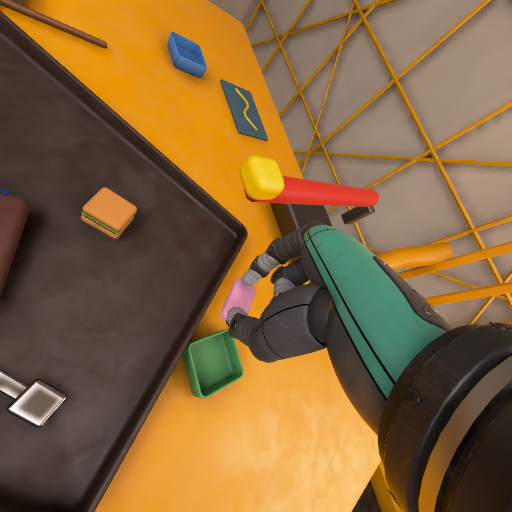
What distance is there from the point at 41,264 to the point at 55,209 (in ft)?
0.233

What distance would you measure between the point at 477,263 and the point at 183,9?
139.1 cm

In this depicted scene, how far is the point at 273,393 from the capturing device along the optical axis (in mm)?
389

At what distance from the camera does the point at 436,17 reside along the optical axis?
103.3 cm

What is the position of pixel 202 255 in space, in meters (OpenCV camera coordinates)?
(-0.088, -0.001, 0.389)

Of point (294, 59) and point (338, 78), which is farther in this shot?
point (294, 59)

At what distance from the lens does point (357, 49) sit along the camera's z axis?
128.6 cm

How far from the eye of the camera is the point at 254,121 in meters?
0.617

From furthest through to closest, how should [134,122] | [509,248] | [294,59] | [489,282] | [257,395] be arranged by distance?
[294,59] → [489,282] → [509,248] → [134,122] → [257,395]

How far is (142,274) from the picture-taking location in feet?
1.059

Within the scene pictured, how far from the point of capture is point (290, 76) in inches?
63.93

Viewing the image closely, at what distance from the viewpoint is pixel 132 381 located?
0.276 metres

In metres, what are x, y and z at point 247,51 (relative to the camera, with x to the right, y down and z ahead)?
(-0.027, -0.642, 0.744)

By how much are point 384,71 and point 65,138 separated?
58.52 inches

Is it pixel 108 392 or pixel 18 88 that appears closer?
pixel 108 392

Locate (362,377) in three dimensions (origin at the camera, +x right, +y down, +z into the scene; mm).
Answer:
(32, 36, 70)

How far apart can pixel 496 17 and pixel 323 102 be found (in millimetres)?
735

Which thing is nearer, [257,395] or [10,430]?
[10,430]

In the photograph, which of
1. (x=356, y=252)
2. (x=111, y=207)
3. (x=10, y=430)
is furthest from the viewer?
(x=111, y=207)

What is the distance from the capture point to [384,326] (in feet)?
0.240

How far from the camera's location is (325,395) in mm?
455

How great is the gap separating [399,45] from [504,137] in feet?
2.152

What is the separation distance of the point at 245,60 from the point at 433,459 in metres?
0.922
